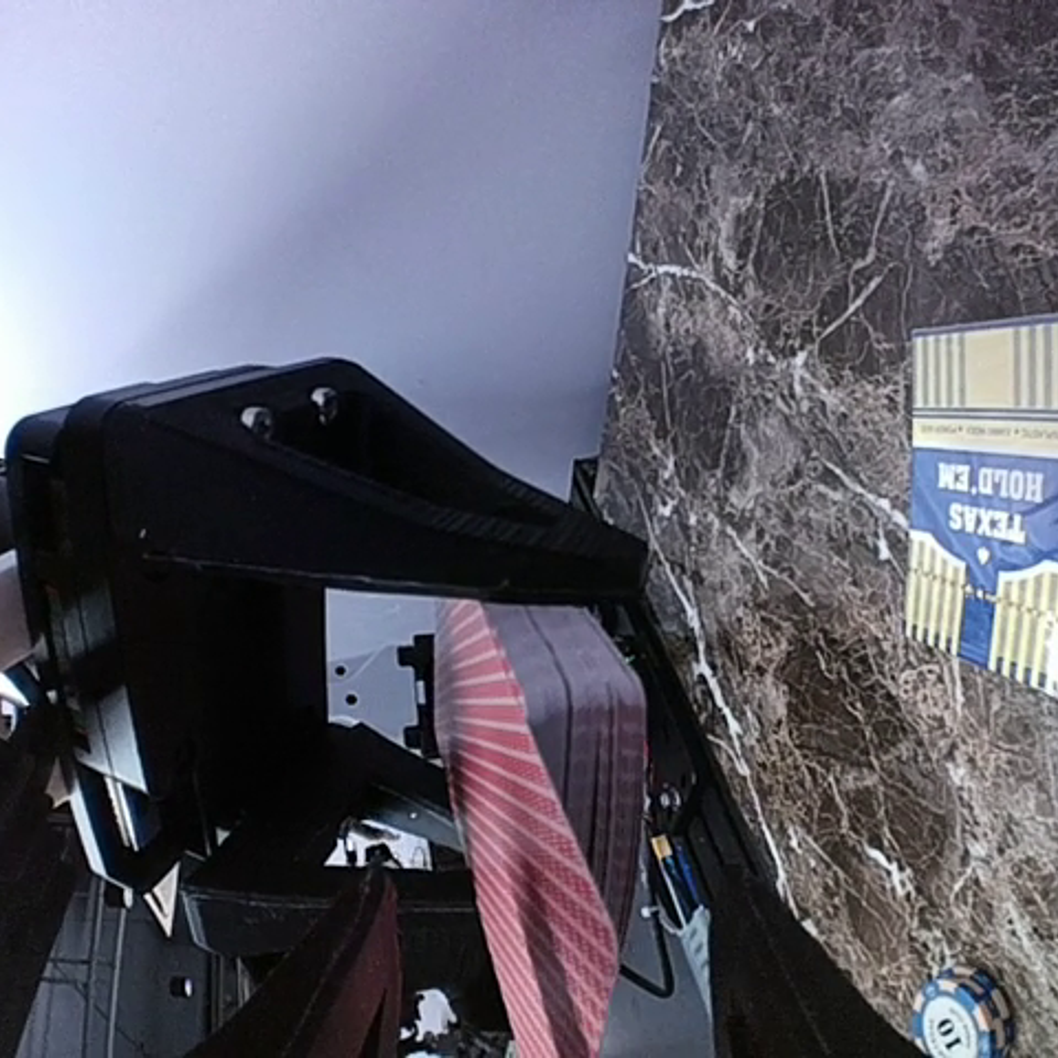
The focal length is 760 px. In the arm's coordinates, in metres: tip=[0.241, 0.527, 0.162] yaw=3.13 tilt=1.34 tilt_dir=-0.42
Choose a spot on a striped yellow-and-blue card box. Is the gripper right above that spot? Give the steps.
Striped yellow-and-blue card box: pixel (1021, 402)
Going straight down, the gripper lands at: (555, 913)
Gap right in the image ≈ -0.038 m, after correcting for the viewing angle (in raw pixels, the point is right of the landing spot)
Gap up in the image ≈ 0.080 m
Image right, in the arm's axes = (cos(yaw), sin(yaw)) = (cos(3.13), sin(3.13)) = (-1.000, 0.012)
Image up, in the arm's axes = (-sin(yaw), cos(yaw)) = (-0.012, -1.000)
Move = gap right * image right + gap up * image up = -0.038 * (-1.000, 0.012) + 0.080 * (-0.012, -1.000) = (0.037, -0.080) m
New position = tip + move = (0.241, 0.527) + (0.037, -0.080) = (0.278, 0.447) m
Distance to move = sqrt(0.037^2 + (-0.080)^2) = 0.088 m
Lined up (within 0.02 m)? 0.088 >= 0.02, so no
